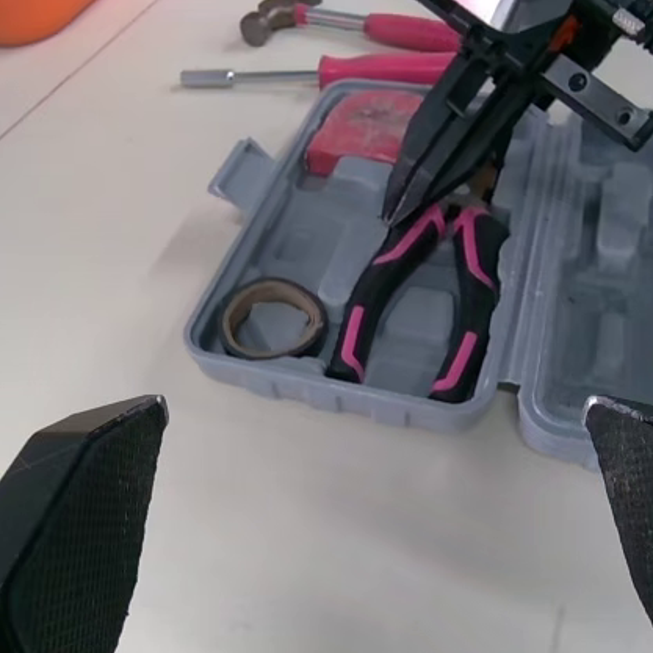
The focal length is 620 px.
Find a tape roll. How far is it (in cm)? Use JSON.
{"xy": [268, 290], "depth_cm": 25.8}
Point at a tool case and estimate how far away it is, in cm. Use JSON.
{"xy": [606, 310], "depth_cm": 24.4}
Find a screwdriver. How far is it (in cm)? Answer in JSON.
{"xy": [393, 68], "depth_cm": 35.1}
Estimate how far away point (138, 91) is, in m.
0.39
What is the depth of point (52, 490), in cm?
6.5
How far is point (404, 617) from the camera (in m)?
0.19
